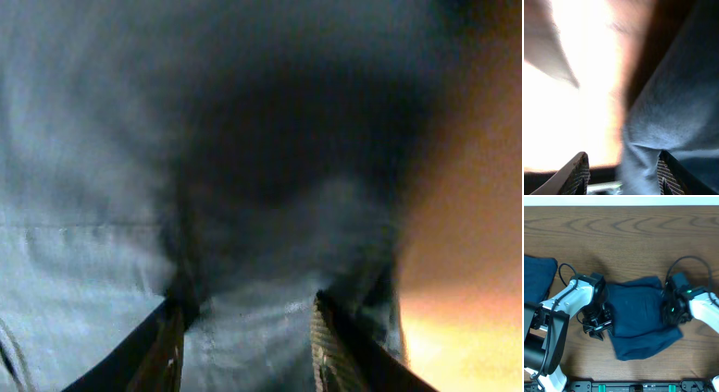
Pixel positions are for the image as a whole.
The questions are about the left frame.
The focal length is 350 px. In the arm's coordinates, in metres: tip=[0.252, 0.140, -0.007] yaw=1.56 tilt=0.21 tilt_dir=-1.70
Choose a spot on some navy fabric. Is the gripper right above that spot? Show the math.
Navy fabric: at (67, 163)
Spot straight below the gripper: (257, 286)
Offset right in the image ~ -0.054 m
Offset up in the image ~ 0.037 m
Image right, in the arm's axes = (cos(yaw), sin(yaw)) = (cos(1.56), sin(1.56)) = (0.011, 1.000)
Image up, in the arm's axes = (-sin(yaw), cos(yaw)) = (-1.000, 0.011)
Move = offset right * image right + offset up * image up = -0.054 * (0.011, 1.000) + 0.037 * (-1.000, 0.011) = (-0.038, -0.054) m
New position = tip + move = (0.252, 0.140) + (-0.038, -0.054) = (0.214, 0.086) m
Distance to move = sqrt((-0.038)**2 + (-0.054)**2) = 0.066 m
Lined up (within 0.02 m)? 0.066 >= 0.02, so no
